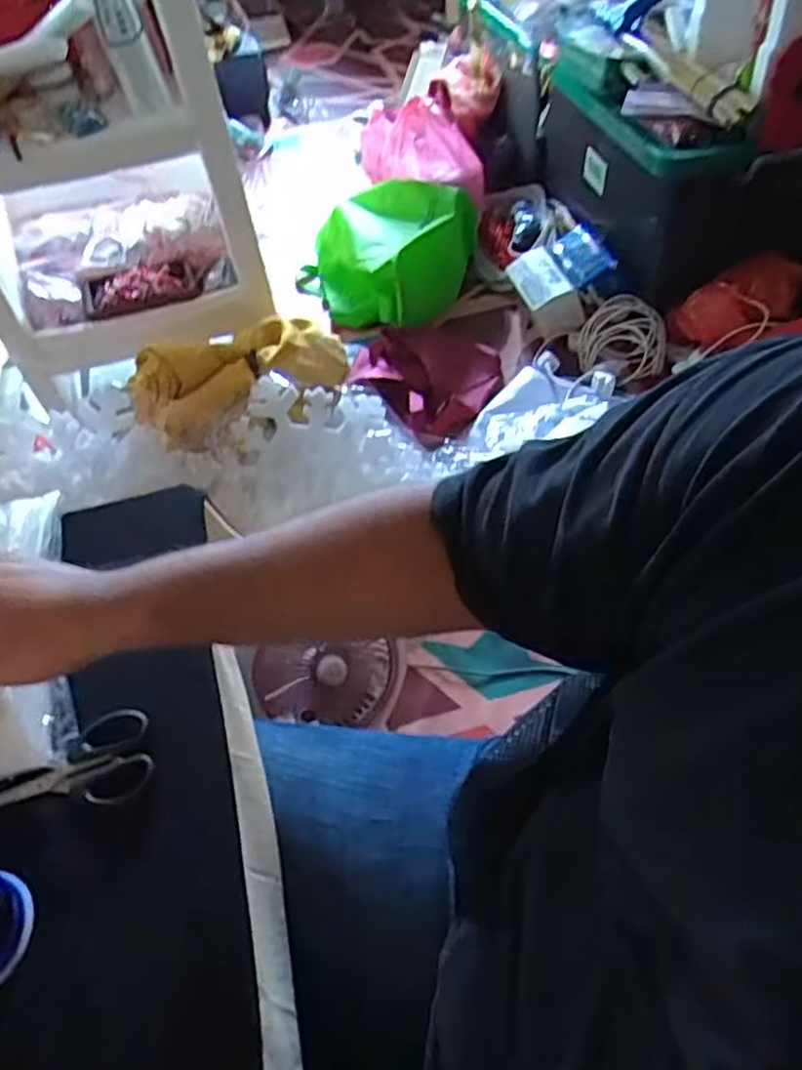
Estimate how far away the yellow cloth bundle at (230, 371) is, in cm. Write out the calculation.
Opposite edges: (133, 408), (346, 355)
True size ≈ 37.0 cm
Apparent size = √((346 − 133)² + (408 − 355)²) = 219 px
Focal length ≈ 750 px
Depth = focal length × true size / apparent size = 750 × 37.0 / 219 = 126.7 cm
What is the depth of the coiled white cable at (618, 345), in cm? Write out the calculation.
Opposite edges: (570, 339), (667, 339)
True size ≈ 19.0 cm
Apparent size = 667 − 570 = 97 px
Depth = focal length × true size / apparent size = 750 × 19.0 / 97 = 146.9 cm
